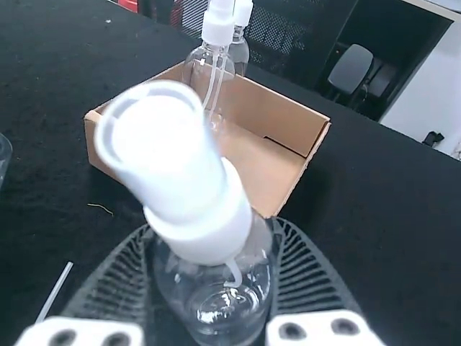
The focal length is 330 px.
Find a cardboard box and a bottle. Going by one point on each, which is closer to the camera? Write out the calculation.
Cardboard box: at (272, 136), depth ≈ 33.5 cm
Bottle: at (209, 68), depth ≈ 25.6 cm
Compare the depths: 25.6 < 33.5
Closer to the camera: bottle
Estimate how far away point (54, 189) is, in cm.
24.3
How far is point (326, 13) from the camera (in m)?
0.554
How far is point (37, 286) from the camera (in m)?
0.196
